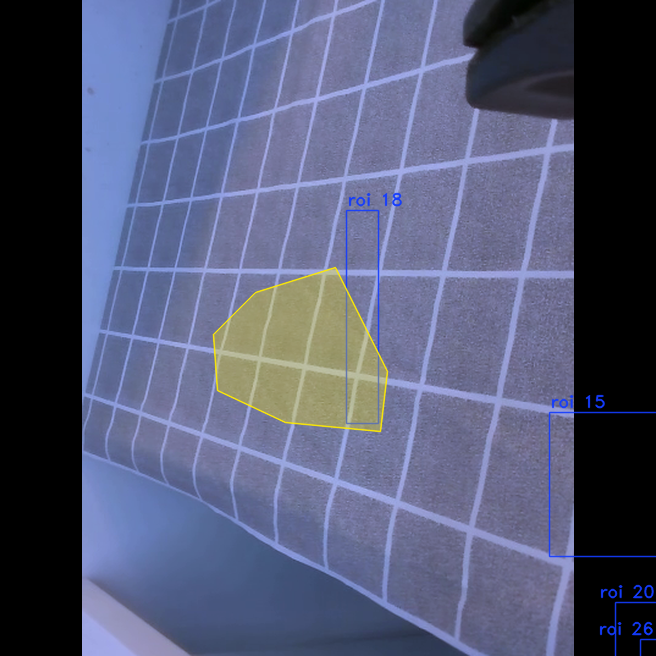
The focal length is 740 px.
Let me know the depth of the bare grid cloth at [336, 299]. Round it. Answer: 37 cm
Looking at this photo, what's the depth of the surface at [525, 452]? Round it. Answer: 26 cm
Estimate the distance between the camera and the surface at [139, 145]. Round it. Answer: 59 cm
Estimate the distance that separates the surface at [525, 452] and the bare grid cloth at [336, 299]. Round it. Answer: 14 cm
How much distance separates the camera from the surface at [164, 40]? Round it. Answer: 60 cm
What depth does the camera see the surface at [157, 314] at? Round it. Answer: 51 cm
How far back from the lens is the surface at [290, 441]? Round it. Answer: 37 cm
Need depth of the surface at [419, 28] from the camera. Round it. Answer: 36 cm
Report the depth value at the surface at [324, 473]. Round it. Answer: 34 cm
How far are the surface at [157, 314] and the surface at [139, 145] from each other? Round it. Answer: 16 cm
